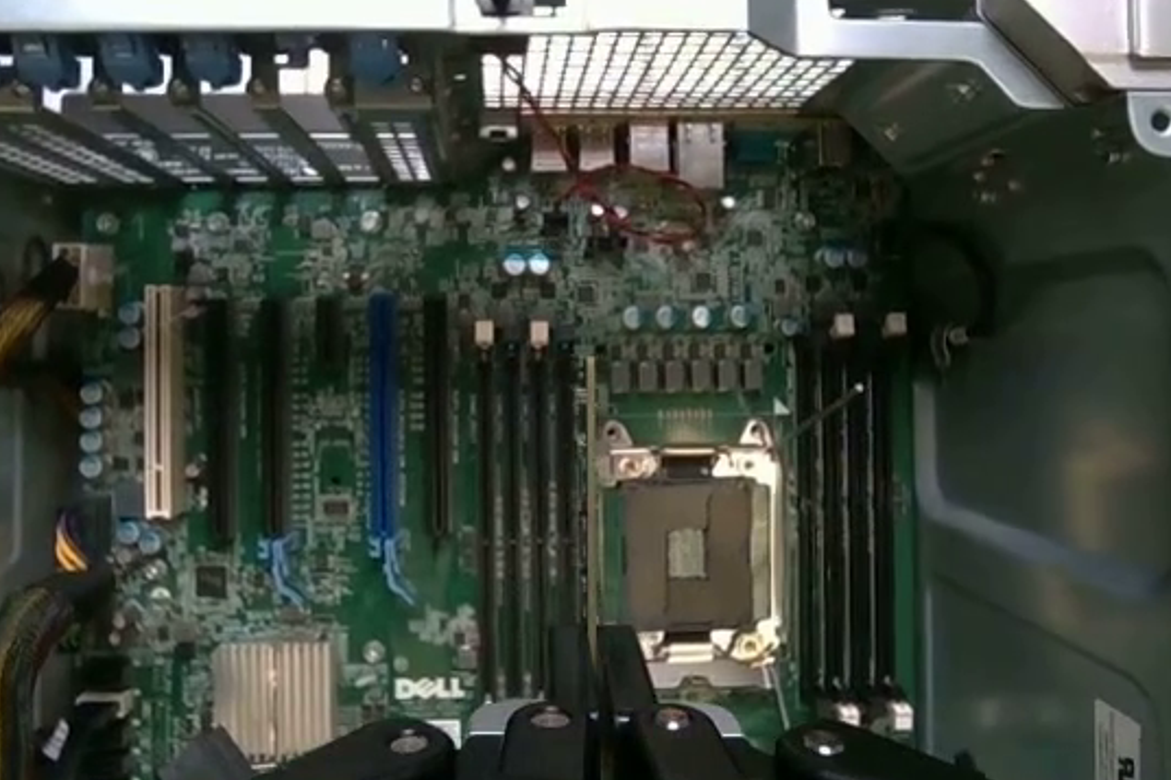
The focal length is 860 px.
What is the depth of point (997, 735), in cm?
28.8
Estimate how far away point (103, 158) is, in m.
0.28
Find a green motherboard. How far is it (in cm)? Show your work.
Pixel: (407, 429)
Edges: (95, 501), (906, 424)
Span in the image = √((906 − 95)² + (501 − 424)²) = 815 px
Actual span ≈ 31.4 cm
Depth = focal length × actual span ÷ span in the image = 860 × 31.4 ÷ 815 = 33.1 cm
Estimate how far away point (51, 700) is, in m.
0.32
